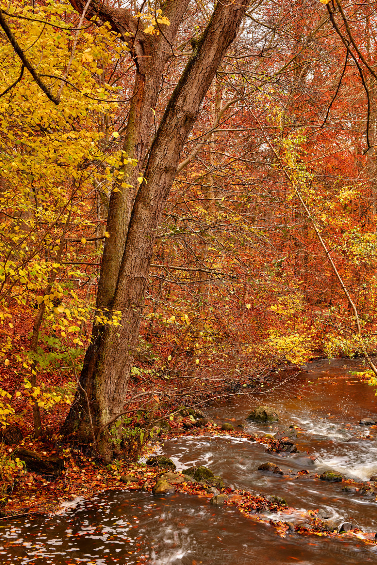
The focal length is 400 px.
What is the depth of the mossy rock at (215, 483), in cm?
699.6
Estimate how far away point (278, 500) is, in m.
6.414
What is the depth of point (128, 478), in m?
6.195
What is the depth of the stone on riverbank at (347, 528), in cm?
576.6
